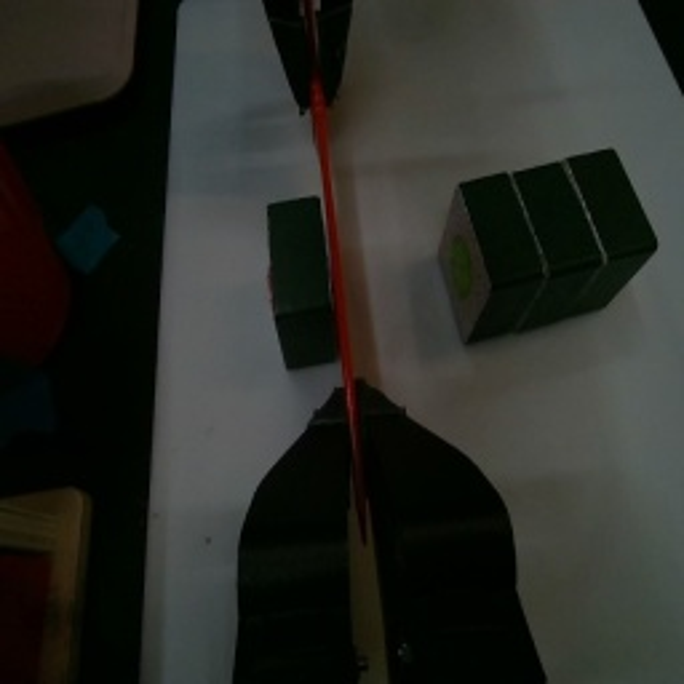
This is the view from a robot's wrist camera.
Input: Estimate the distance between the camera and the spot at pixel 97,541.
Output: 0.161 m.
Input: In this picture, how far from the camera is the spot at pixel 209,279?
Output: 0.192 m.
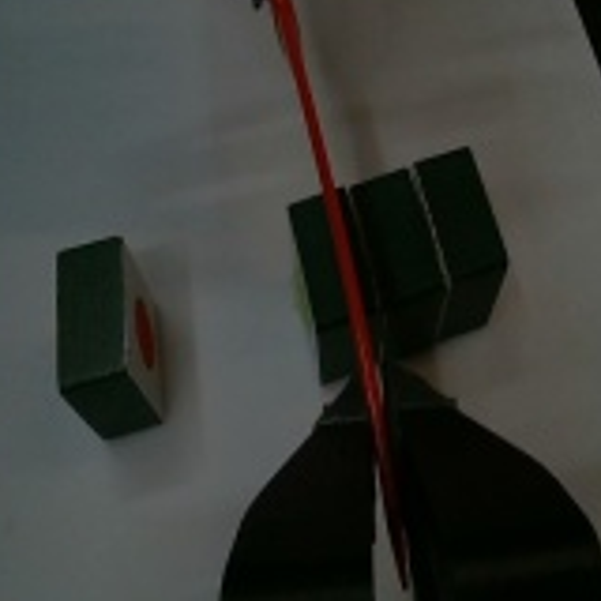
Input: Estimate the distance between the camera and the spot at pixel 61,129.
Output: 0.262 m.
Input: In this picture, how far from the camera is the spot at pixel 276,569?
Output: 0.074 m.
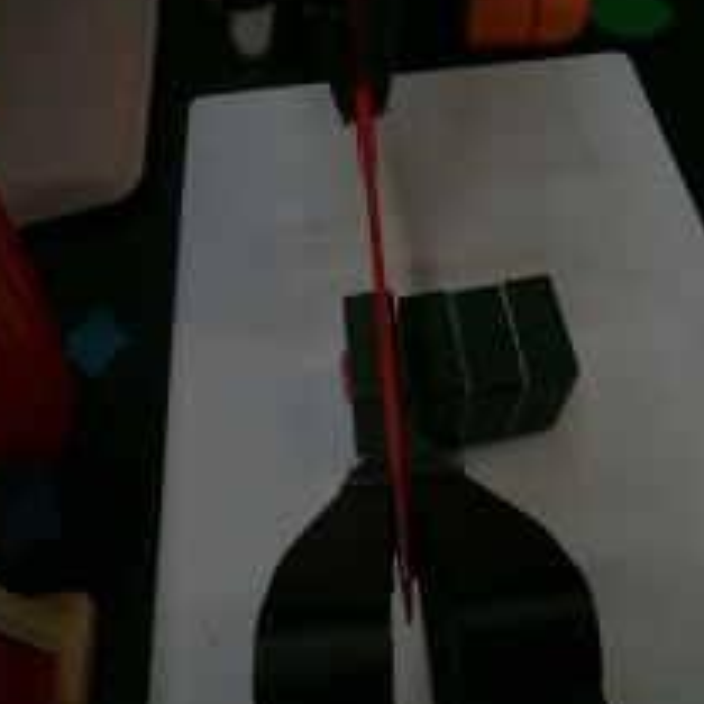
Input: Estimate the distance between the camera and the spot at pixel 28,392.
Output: 0.221 m.
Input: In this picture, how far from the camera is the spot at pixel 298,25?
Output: 0.356 m.
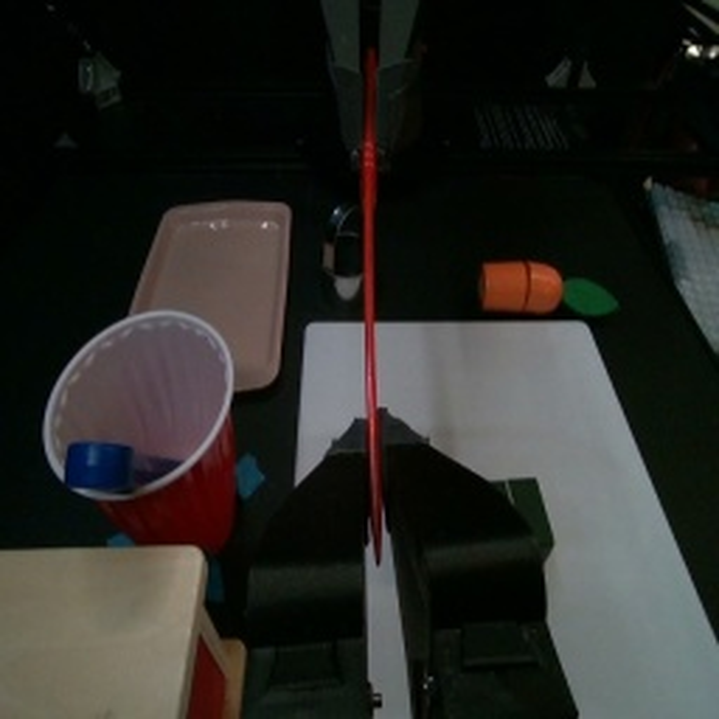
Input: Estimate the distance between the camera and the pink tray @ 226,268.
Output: 0.498 m.
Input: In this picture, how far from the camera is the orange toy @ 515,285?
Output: 0.432 m.
